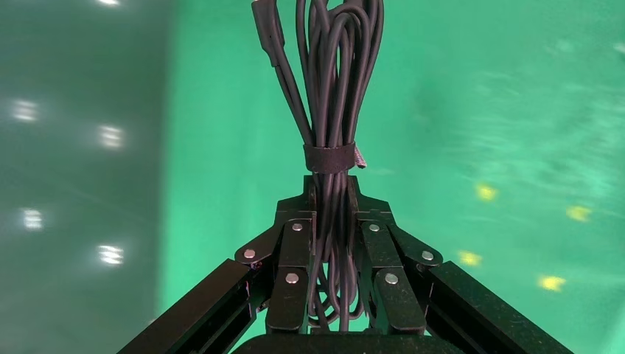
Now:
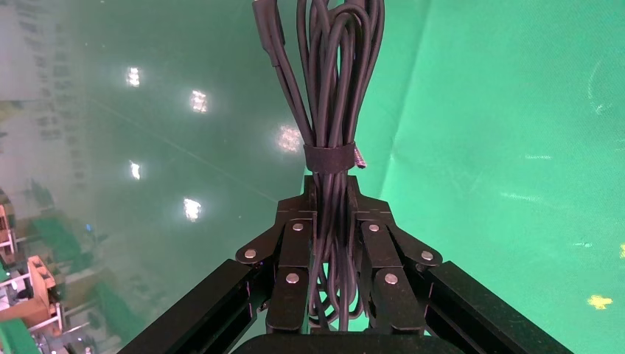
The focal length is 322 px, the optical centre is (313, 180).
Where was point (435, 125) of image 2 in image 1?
[282, 148]
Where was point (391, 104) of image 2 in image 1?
[237, 128]
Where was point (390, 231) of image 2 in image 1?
on the gripper
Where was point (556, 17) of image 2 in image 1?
hidden
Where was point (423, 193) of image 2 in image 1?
hidden
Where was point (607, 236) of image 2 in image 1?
[452, 249]
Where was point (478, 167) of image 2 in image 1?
hidden
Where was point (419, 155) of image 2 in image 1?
[271, 181]
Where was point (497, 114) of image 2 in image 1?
hidden
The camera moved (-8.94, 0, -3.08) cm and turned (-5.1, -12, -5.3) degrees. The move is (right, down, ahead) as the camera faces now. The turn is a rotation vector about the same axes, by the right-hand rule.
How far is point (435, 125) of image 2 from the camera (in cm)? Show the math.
Match in image 1: (282, 148)
Lens distortion: small
With the camera's turn undone = (282, 148) rotated by (5.1, 12, 5.3) degrees = (354, 119)
Parallax in x = 354 − 435 = -81 px
Pixels from centre = 354 − 313 = 41 px
Depth = (focal length × move right − pixels from centre × move ahead) ÷ parallax = (322 × (-8.94) − 41 × (-3.08)) ÷ (-81) = (-2878.68 − (-126.28)) ÷ (-81) = -2752.4 ÷ (-81) = 34.0 cm
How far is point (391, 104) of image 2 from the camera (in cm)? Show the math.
Match in image 1: (237, 128)
Lens distortion: small
With the camera's turn undone = (237, 128) rotated by (5.1, 12, 5.3) degrees = (311, 96)
Parallax in x = 311 − 391 = -80 px
Pixels from centre = 311 − 313 = -2 px
Depth = (focal length × move right − pixels from centre × move ahead) ÷ parallax = (322 × (-8.94) − (-2) × (-3.08)) ÷ (-80) = (-2878.68 − 6.16) ÷ (-80) = -2884.84 ÷ (-80) = 36.1 cm
